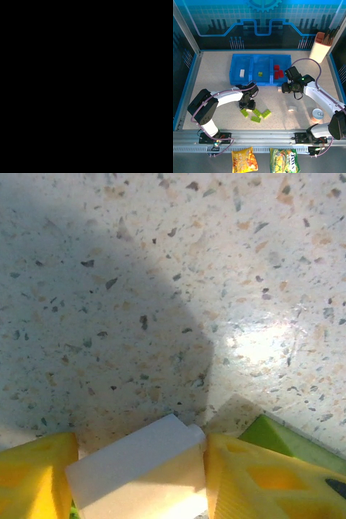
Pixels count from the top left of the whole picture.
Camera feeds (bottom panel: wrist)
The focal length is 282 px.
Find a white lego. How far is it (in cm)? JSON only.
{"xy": [134, 468], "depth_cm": 8.1}
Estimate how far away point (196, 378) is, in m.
0.09
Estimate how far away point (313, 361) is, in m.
0.09
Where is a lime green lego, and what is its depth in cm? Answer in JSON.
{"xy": [297, 443], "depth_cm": 9.2}
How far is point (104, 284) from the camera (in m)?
0.07
